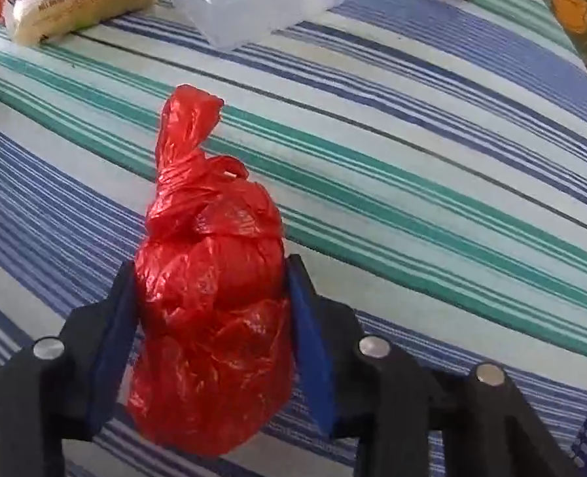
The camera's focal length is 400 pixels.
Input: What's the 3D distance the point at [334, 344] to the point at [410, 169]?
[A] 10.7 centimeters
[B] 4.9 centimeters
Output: [A] 10.7 centimeters
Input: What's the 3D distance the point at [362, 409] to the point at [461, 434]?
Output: 2.3 centimeters
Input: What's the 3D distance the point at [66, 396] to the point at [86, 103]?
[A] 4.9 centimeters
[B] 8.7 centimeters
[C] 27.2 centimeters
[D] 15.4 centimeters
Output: [D] 15.4 centimeters
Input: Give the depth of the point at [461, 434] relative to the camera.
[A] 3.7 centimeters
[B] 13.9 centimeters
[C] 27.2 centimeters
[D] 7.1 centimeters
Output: [D] 7.1 centimeters
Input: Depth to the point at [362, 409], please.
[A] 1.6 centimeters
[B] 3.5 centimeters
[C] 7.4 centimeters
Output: [C] 7.4 centimeters
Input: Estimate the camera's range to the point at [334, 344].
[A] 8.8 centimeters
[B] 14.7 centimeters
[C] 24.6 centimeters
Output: [A] 8.8 centimeters
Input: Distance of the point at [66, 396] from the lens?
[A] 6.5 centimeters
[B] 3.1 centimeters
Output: [A] 6.5 centimeters
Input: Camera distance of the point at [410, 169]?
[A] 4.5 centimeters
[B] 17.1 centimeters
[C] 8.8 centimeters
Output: [B] 17.1 centimeters
